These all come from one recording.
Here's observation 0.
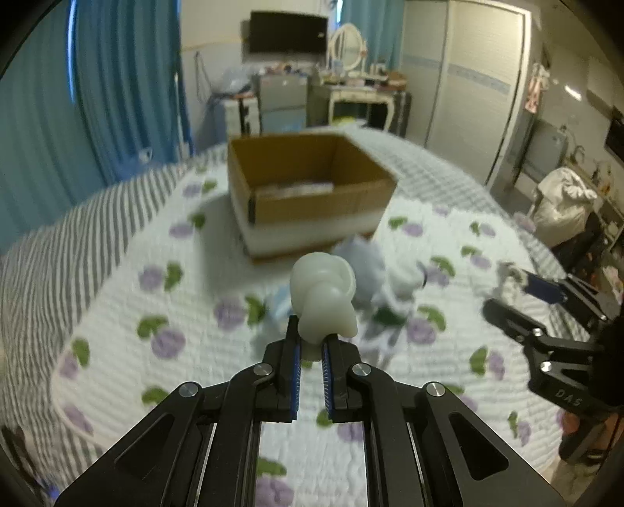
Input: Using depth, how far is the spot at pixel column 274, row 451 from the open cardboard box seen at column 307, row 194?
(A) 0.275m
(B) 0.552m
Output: (A) 0.275m
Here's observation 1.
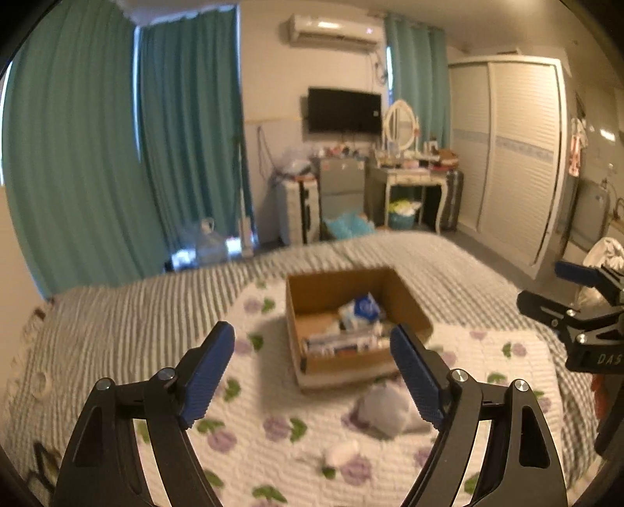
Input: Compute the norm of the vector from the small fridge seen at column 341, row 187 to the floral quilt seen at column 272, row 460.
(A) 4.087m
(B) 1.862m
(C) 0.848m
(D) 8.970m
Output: (B) 1.862m
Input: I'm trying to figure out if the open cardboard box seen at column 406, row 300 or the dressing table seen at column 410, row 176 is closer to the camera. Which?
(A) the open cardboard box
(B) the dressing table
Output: (A) the open cardboard box
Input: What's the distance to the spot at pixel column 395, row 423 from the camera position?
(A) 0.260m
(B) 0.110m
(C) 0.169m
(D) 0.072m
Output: (A) 0.260m
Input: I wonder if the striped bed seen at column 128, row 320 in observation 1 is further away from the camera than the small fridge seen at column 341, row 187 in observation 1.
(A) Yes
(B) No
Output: (B) No
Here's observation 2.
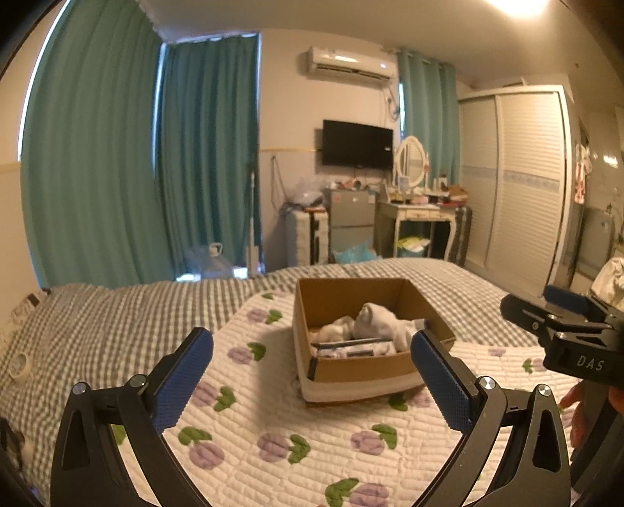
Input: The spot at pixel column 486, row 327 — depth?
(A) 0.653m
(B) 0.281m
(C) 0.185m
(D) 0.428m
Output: (D) 0.428m
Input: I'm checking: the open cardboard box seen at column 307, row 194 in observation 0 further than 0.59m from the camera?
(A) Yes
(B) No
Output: (B) No
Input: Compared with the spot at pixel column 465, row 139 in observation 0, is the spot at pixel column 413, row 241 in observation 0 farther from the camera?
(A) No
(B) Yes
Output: (A) No
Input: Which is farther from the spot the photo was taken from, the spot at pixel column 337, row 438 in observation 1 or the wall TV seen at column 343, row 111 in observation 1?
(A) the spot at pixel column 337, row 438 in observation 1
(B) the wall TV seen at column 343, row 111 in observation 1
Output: (B) the wall TV seen at column 343, row 111 in observation 1
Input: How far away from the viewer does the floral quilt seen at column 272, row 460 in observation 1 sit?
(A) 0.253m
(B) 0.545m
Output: (A) 0.253m
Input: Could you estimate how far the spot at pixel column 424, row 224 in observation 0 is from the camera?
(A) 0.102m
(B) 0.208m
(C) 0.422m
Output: (C) 0.422m
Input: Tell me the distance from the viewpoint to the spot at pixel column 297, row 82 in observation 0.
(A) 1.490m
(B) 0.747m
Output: (A) 1.490m
